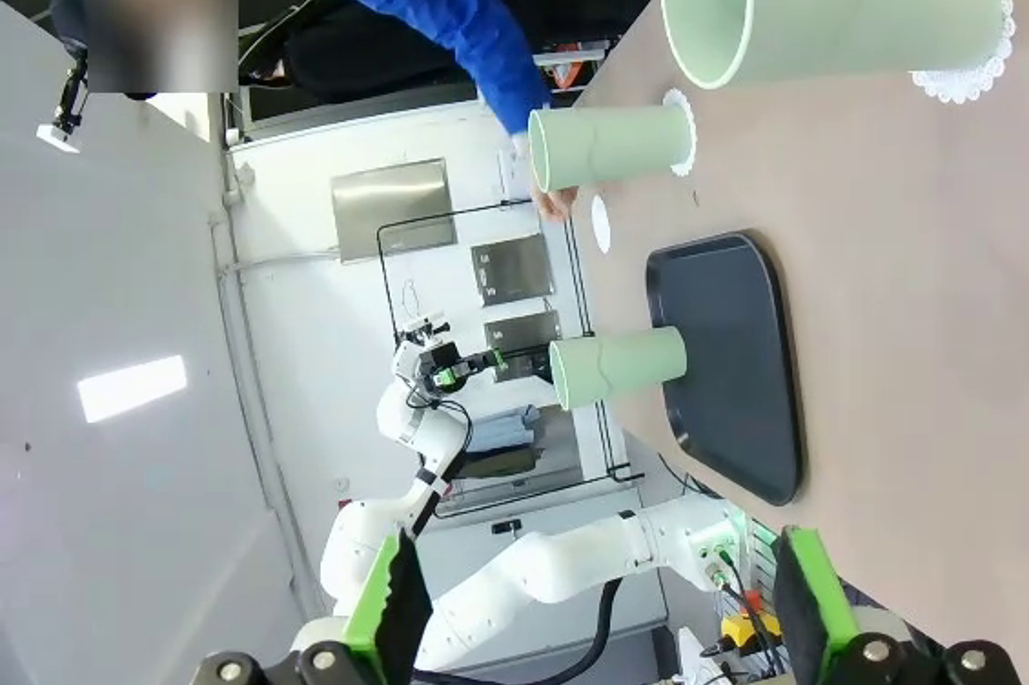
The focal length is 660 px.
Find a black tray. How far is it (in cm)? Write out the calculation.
Position in the image: (714, 286)
Endpoints: (706, 239), (746, 489)
Size in the image = √((746 − 706)² + (489 − 239)²) = 253 px
Physical size ≈ 26.4 cm
Depth = focal length × physical size ÷ size in the image = 660 × 26.4 ÷ 253 = 68.9 cm
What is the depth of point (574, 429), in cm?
458.3
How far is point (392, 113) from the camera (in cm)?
422.4
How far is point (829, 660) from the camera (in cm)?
9.7
